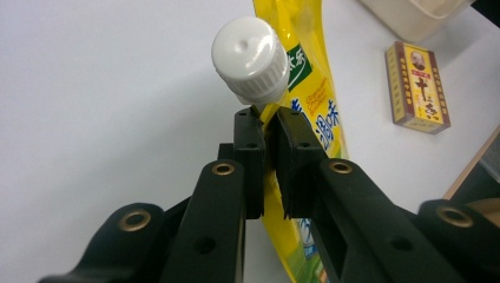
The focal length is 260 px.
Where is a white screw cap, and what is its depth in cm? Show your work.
Location: (250, 58)
Opposite edges: (231, 21), (272, 103)
Span in pixels = sqrt((272 - 231)^2 + (103 - 21)^2) = 92 px
Physical span: about 3.5 cm
Distance from the camera = focal length * physical span / span in pixels = 260 * 3.5 / 92 = 9.9 cm
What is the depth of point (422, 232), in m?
0.063
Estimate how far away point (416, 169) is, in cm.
28.7
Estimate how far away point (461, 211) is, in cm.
6.3
